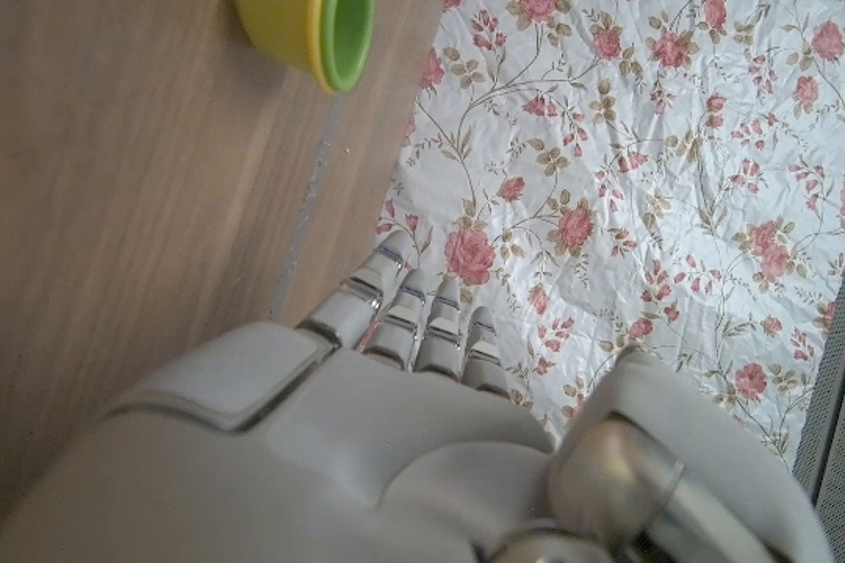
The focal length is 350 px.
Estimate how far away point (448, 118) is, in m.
0.53
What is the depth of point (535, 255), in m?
0.56
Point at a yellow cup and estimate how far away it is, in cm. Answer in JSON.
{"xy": [310, 32], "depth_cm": 13.1}
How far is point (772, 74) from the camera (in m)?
0.61
